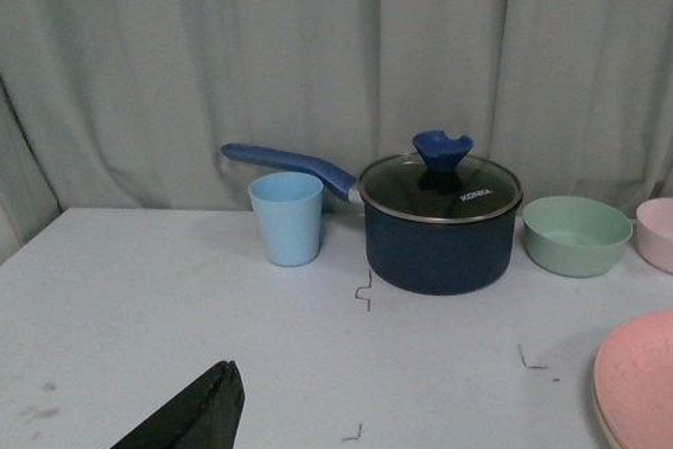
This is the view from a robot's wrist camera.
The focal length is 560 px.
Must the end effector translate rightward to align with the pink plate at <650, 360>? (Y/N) Y
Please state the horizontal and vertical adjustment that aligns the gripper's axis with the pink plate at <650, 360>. right by 7.7 inches, then down by 9.6 inches
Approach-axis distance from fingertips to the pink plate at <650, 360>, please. 10.9 inches
